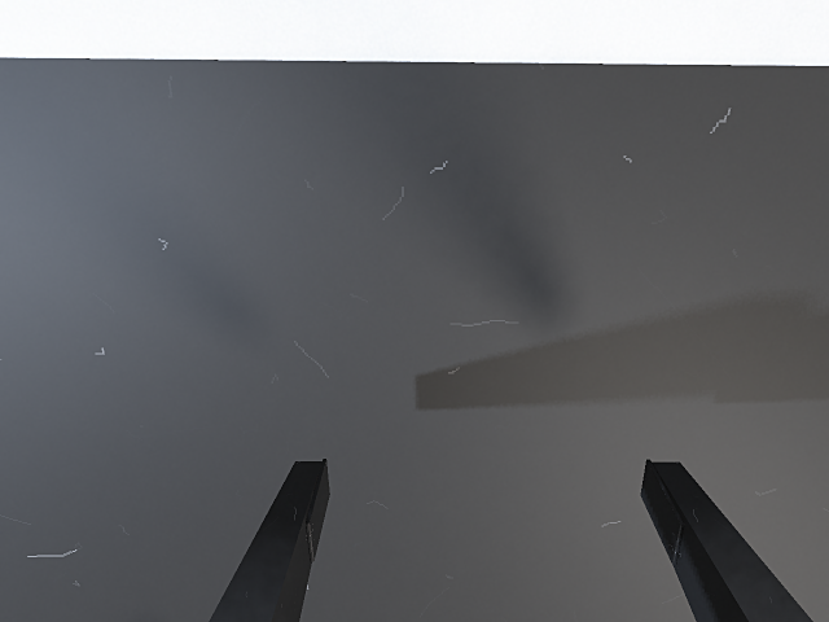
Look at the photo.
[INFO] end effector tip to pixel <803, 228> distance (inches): 3.6
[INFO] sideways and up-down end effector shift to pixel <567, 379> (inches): right 0.9 and up 0.3
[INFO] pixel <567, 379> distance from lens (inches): 6.0
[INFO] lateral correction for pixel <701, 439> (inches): right 2.4
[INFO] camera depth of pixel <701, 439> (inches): 6.3
